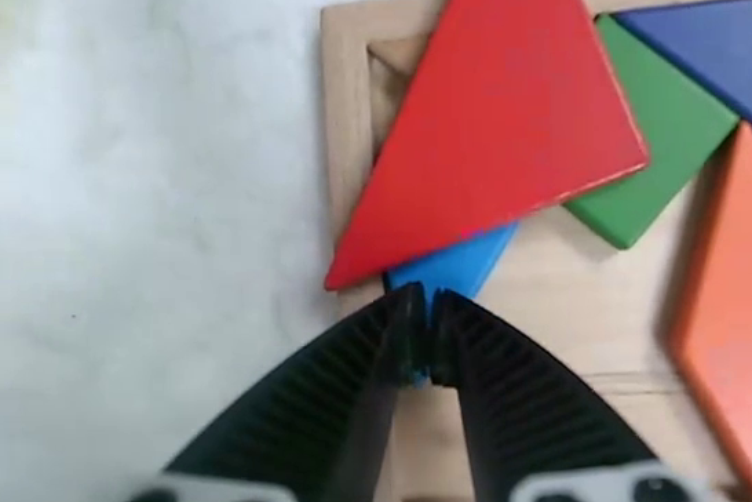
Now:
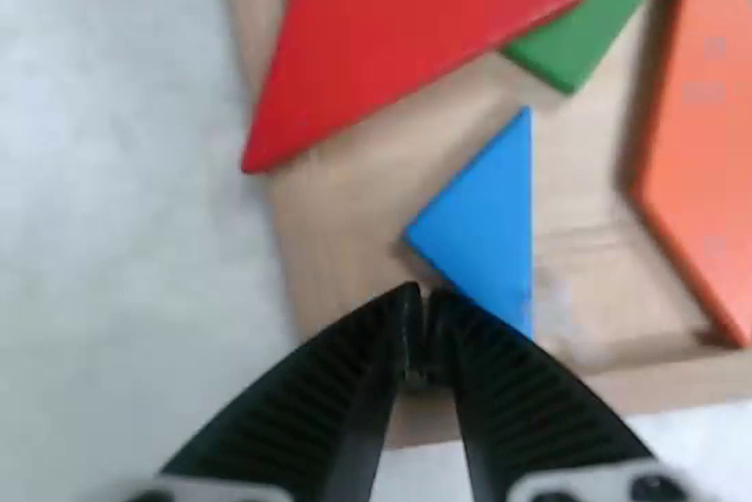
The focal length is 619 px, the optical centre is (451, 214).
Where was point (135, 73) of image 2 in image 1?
[223, 180]
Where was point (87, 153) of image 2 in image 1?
[164, 246]
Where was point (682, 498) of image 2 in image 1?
on the gripper
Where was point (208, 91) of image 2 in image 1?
[288, 204]
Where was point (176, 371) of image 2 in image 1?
hidden
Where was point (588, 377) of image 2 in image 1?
out of view
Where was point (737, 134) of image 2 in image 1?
out of view
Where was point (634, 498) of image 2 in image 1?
on the gripper
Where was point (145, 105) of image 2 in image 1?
[227, 209]
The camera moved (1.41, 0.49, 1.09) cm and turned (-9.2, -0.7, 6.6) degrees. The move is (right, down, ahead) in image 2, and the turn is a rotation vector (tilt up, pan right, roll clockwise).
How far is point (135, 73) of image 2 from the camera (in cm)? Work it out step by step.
Match in image 1: (223, 180)
Lens distortion: small
Corrected for the turn = (223, 180) rotated by (9.2, 0.7, -6.6) degrees = (219, 106)
Parallax in x = 219 − 135 = 84 px
Pixels from centre = 219 − 451 = -232 px
Depth = (focal length × move right − pixels from centre × move ahead) ÷ parallax = (619 × 1.41 − (-232) × 1.09) ÷ 84 = (872.79 − (-252.88)) ÷ 84 = 1125.67 ÷ 84 = 13.4 cm
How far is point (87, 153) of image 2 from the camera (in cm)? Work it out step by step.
Match in image 1: (164, 246)
Lens distortion: small
Corrected for the turn = (164, 246) rotated by (9.2, 0.7, -6.6) degrees = (173, 179)
Parallax in x = 173 − 87 = 86 px
Pixels from centre = 173 − 451 = -278 px
Depth = (focal length × move right − pixels from centre × move ahead) ÷ parallax = (619 × 1.41 − (-278) × 1.09) ÷ 86 = (872.79 − (-303.02)) ÷ 86 = 1175.81 ÷ 86 = 13.7 cm
